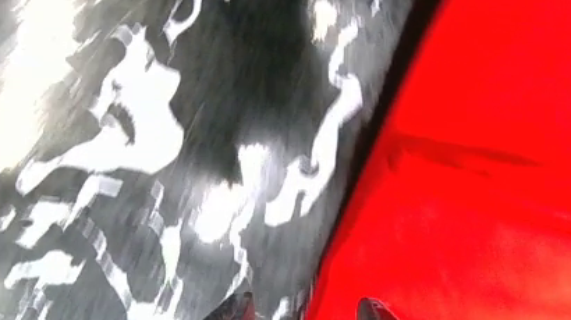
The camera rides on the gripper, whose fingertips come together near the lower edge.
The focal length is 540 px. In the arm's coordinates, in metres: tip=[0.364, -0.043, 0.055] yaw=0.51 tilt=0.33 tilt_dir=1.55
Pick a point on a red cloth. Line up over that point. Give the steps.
Red cloth: pixel (548, 219)
Where the gripper would land: (286, 228)
Error right in the picture ≈ 0.084 m
Error up in the picture ≈ 0.007 m
Picture right, in the arm's axes = (cos(yaw), sin(yaw)) = (cos(0.51), sin(0.51)) = (0.873, 0.488)
Picture up, in the arm's axes = (-sin(yaw), cos(yaw)) = (-0.488, 0.873)
Move = error right * picture right + error up * picture up = 0.084 * (0.873, 0.488) + 0.007 * (-0.488, 0.873) = (0.070, 0.047) m
New position = tip + move = (0.364, -0.043) + (0.070, 0.047) = (0.434, 0.004) m
Length of the move = sqrt(0.070^2 + 0.047^2) = 0.084 m
Lined up before the move (within 0.02 m)? 0.084 >= 0.02, so no
